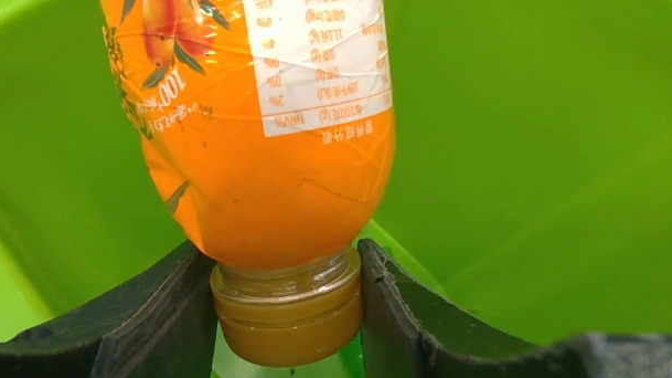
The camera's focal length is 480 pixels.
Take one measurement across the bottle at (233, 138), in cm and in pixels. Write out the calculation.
True span ~ 5.6 cm
Endpoints: (143, 148), (393, 123)
Span in the image = sqrt((393 - 143)**2 + (148 - 123)**2) = 251 px
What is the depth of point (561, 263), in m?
0.336
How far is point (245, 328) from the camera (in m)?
0.119
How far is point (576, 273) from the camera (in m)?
0.324
